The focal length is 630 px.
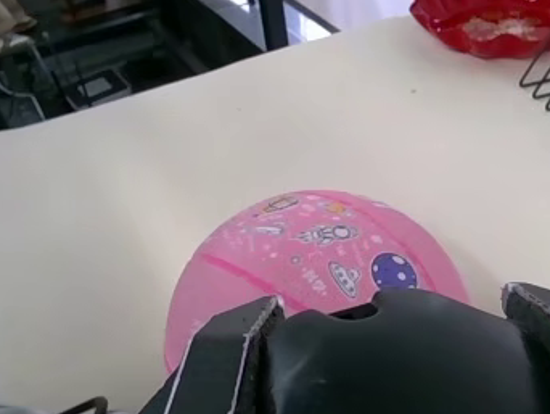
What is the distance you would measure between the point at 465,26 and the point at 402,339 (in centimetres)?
86.4

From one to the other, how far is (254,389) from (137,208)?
0.577m

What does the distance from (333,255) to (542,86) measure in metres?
0.511

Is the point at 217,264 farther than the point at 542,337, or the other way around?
the point at 217,264

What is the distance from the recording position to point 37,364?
1.619 ft

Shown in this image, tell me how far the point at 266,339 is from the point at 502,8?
910 millimetres

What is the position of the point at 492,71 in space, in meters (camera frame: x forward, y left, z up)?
(0.752, -0.262, 0.162)

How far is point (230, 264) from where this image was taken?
330mm

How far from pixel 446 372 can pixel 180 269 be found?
497mm

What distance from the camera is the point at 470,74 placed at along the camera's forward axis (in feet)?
2.470

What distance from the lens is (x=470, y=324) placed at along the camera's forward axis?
0.256 feet

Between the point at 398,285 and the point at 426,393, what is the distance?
0.797 feet

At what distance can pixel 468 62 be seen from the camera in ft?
2.553

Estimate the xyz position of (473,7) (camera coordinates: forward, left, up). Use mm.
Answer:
(891, -280, 279)

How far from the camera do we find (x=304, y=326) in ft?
0.266

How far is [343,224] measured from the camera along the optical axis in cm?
32.7

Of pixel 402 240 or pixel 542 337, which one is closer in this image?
pixel 542 337

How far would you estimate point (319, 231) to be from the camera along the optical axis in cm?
32.6

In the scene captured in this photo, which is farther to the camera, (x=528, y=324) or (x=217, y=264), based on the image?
(x=217, y=264)

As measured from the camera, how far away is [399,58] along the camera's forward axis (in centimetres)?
80.7

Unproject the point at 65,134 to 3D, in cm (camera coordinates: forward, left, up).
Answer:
(77.5, 24.5, 8.3)
